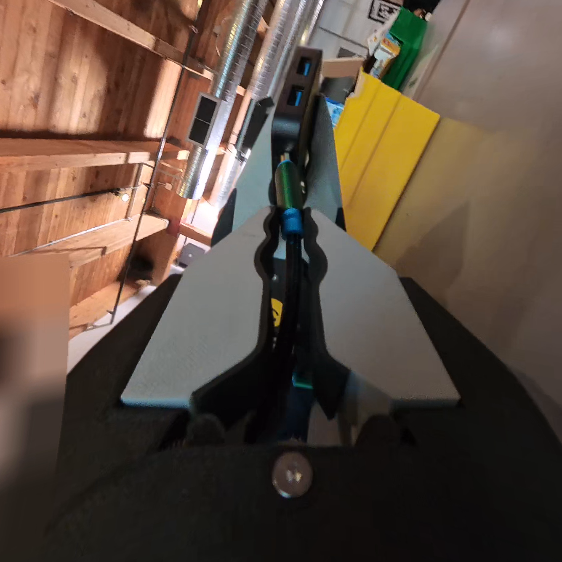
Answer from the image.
is the camera less than 0.096 m away from the plug at pixel column 287, row 185
nope

Estimate the distance from the camera to point column 250, row 262. Use metres.
0.100

Which one's further back, point column 532, row 221 or the yellow bin at pixel column 381, row 156?
yellow bin at pixel column 381, row 156

What distance is there between the wooden ceiling at pixel column 18, row 21 and point column 411, row 43 in metres?
3.046

Can you tell how far the wooden ceiling at pixel column 18, row 21 is from the camera in metres?
2.373

Point column 149, row 97 and the switch at pixel column 296, row 95: which is further from the camera?
point column 149, row 97

